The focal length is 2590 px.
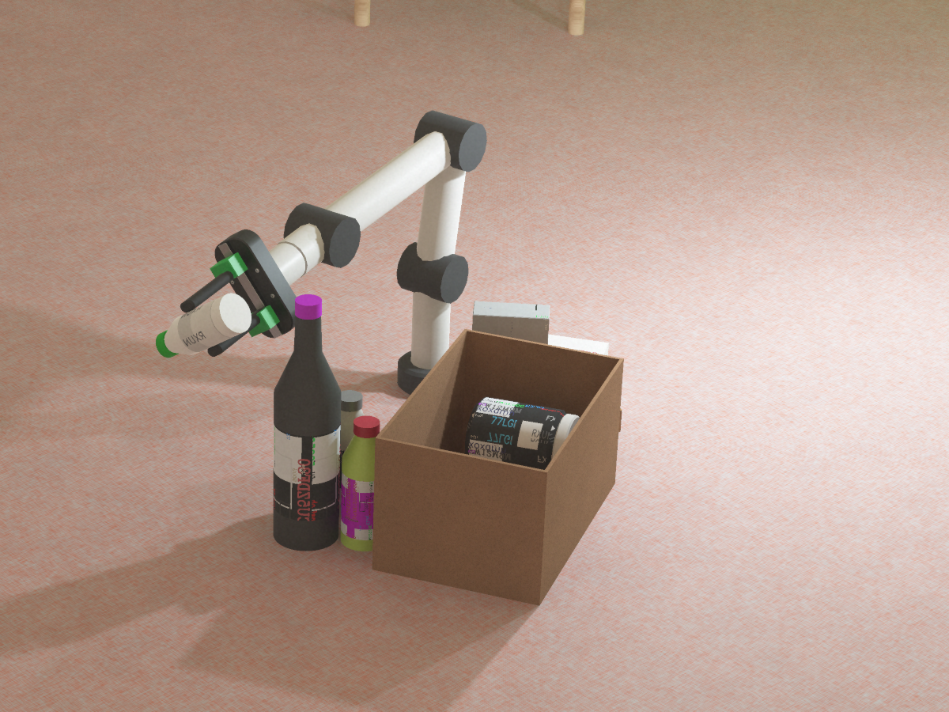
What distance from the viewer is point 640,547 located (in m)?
3.008

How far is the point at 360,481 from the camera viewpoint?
2936 millimetres

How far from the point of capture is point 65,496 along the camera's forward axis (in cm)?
306.3

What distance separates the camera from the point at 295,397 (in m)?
2.890

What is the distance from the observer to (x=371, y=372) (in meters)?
3.383

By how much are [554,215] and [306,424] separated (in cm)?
105.5

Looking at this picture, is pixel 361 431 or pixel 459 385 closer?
pixel 361 431

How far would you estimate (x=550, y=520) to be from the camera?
2.865 m

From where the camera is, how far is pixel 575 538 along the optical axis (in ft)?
9.822

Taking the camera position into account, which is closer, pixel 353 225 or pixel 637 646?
pixel 637 646

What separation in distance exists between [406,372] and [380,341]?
0.159 metres

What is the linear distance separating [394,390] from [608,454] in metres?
0.377

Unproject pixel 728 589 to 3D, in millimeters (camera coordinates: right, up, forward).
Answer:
(288, -265, 2933)

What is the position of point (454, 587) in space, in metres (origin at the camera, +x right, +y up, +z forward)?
(-0.023, -0.260, 2.915)

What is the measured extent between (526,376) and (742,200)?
3.071 ft

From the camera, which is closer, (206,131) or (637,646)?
(637,646)

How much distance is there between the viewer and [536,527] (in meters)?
2.845
